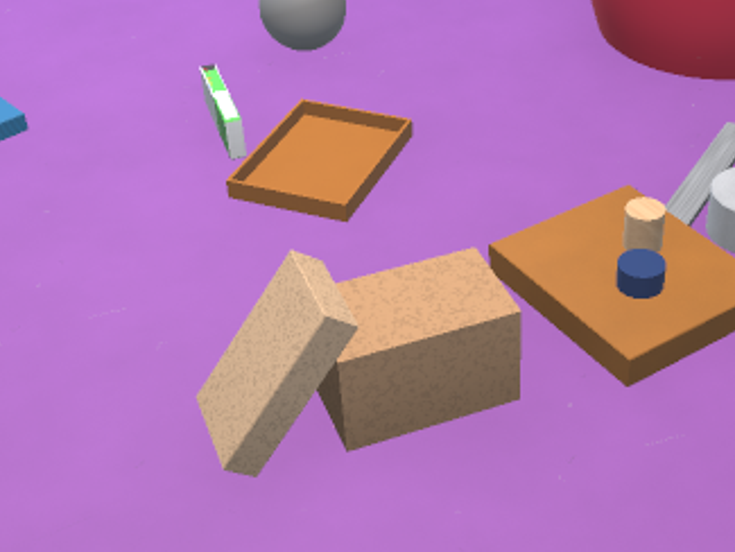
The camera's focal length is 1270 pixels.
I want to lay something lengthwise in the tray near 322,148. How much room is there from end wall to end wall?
About 3 inches.
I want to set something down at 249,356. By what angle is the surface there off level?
About 53 degrees.
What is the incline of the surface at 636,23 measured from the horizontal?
About 75 degrees.
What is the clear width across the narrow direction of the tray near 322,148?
About 2 inches.
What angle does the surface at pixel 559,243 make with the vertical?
About 90 degrees.
